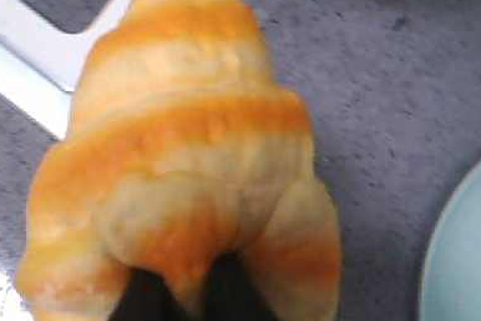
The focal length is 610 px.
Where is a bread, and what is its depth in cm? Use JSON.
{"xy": [181, 166], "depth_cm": 10.9}
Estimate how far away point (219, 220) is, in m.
0.11
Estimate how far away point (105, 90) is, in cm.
12.5
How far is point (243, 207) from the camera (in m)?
0.11
